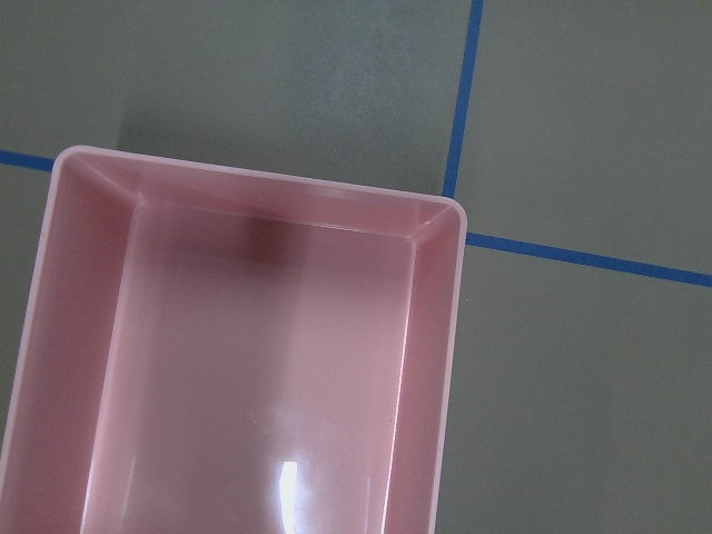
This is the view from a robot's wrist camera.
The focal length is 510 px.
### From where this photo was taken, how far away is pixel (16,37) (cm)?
Approximately 40.1 centimetres.

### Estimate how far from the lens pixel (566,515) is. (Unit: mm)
About 403 millimetres.

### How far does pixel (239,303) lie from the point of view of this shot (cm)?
Looks like 39.5 centimetres.

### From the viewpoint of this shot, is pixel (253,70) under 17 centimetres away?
no

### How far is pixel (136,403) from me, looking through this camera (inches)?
15.0 inches.

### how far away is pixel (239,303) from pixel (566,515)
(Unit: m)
~0.305 metres

